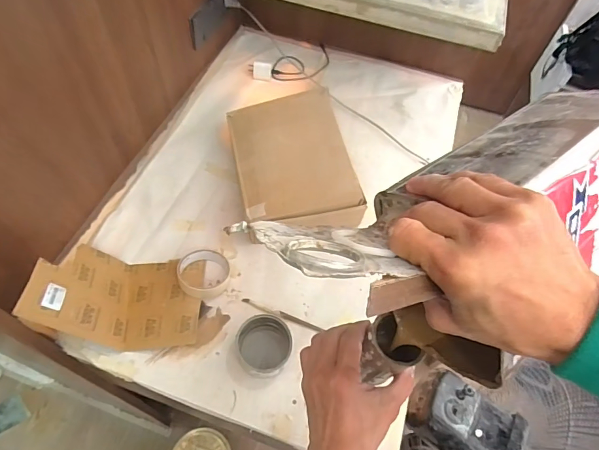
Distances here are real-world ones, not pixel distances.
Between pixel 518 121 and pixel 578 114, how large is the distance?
4.3 cm

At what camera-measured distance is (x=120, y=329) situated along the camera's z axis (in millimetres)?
611

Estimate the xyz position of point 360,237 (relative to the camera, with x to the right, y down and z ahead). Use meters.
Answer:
(0.042, 0.008, 0.275)

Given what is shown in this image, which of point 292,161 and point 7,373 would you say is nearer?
point 292,161

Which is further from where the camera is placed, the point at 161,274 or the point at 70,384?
the point at 70,384

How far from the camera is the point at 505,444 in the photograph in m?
0.592

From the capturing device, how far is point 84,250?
628 mm

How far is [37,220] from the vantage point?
0.595 meters

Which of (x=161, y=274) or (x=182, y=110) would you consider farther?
(x=182, y=110)

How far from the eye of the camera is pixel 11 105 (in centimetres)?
51.2

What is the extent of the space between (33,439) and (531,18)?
2570 millimetres

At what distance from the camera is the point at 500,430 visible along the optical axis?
61.1 centimetres

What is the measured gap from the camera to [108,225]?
711 mm

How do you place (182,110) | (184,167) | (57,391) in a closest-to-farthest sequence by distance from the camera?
(184,167) < (182,110) < (57,391)

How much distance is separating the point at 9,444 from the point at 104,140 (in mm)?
1122

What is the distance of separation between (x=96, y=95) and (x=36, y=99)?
0.116 metres

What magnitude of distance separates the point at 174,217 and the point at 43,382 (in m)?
0.972

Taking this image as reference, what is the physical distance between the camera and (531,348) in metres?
0.214

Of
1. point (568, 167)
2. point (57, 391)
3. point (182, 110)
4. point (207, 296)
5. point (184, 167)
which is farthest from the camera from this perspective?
point (57, 391)

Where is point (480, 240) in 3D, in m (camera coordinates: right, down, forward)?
(0.092, 0.008, 0.202)

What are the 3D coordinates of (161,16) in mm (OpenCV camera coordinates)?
(-261, -396, 757)

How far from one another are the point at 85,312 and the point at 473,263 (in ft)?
1.791

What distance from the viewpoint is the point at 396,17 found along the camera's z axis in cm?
74.7
